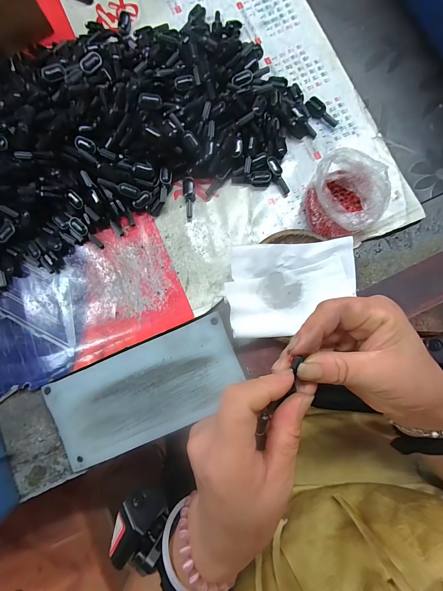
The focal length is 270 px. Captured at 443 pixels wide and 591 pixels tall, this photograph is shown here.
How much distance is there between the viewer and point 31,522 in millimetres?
445

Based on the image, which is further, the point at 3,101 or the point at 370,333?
the point at 3,101

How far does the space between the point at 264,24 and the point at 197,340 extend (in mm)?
393

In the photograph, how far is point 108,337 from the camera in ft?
0.96

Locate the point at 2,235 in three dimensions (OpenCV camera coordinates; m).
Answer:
(-0.233, -0.063, 0.286)

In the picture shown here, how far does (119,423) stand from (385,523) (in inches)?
9.68

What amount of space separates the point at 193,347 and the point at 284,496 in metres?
0.15

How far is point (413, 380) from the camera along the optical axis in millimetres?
175

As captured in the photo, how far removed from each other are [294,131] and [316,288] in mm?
184

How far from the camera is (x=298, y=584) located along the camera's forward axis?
0.666 ft

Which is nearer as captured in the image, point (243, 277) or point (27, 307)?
point (243, 277)

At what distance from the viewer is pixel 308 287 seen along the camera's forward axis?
0.28m

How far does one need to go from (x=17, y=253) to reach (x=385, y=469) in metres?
0.46

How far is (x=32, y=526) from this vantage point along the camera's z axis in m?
0.45

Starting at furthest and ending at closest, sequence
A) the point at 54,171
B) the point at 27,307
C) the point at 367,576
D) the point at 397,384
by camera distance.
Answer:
the point at 27,307 > the point at 54,171 > the point at 367,576 > the point at 397,384

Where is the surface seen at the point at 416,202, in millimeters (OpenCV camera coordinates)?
(213, -102, 295)

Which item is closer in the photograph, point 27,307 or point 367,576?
point 367,576

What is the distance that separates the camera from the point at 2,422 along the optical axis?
0.29 metres

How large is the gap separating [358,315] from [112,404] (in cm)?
24.8

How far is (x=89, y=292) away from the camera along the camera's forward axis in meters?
0.30

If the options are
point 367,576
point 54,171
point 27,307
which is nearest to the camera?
point 367,576

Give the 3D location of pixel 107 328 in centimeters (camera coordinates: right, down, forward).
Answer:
(-12.5, 3.6, 29.5)

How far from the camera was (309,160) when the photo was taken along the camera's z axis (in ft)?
1.02
